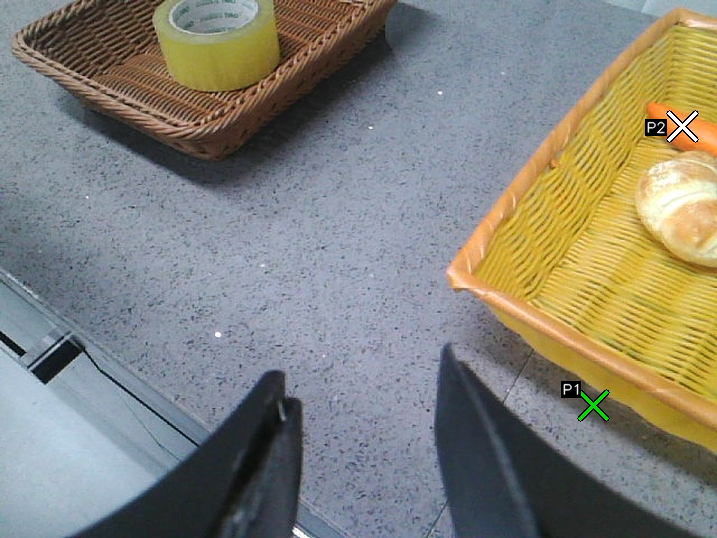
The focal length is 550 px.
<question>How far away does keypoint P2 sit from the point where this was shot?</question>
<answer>45 cm</answer>
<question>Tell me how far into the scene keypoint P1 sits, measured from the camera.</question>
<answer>33 cm</answer>
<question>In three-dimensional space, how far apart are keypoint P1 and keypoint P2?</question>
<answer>26 cm</answer>
